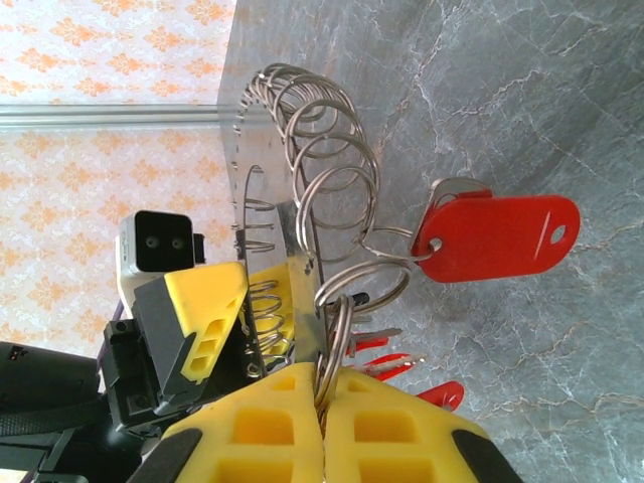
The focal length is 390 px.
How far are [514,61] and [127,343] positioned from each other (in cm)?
23.5

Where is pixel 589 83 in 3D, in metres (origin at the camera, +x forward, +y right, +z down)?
(0.132, 0.089, -0.052)

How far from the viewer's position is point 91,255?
730 mm

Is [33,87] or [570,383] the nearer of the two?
[570,383]

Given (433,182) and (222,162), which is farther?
(222,162)

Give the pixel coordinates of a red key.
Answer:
[498, 236]

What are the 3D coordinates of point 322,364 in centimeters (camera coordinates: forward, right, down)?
(8.5, -0.1, 2.7)

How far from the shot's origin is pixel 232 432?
0.216 feet

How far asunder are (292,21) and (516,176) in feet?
0.957

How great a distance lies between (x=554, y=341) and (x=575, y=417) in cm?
2.9

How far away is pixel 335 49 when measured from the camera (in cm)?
29.5

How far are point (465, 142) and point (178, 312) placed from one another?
156 millimetres

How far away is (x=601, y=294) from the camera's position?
137 mm

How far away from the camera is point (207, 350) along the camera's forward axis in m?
0.190

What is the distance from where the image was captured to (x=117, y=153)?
781 mm

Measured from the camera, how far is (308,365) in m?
0.089

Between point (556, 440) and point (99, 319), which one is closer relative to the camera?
point (556, 440)

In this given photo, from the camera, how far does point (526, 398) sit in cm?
17.3
